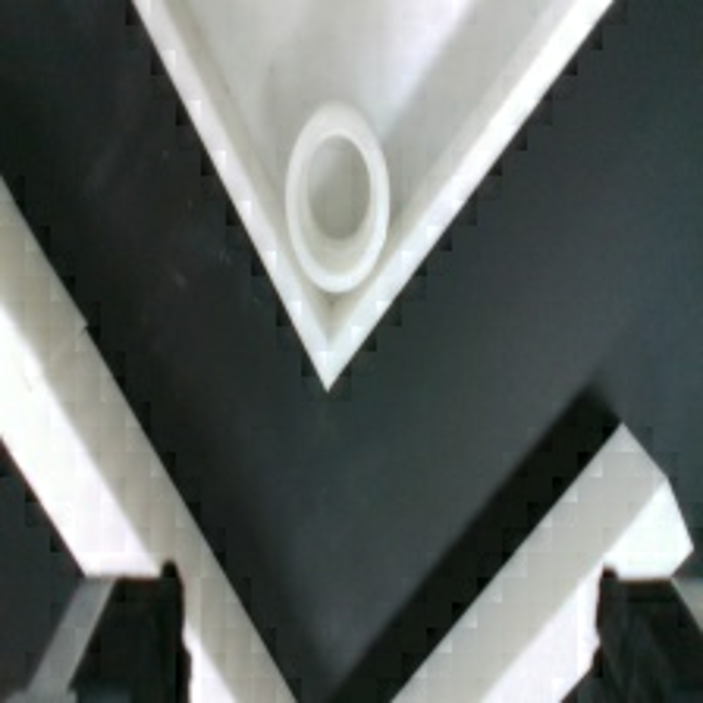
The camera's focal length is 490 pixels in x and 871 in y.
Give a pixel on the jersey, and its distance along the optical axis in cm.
No jersey in this image.
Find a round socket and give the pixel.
[337, 189]
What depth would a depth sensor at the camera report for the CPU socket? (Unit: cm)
No CPU socket visible.
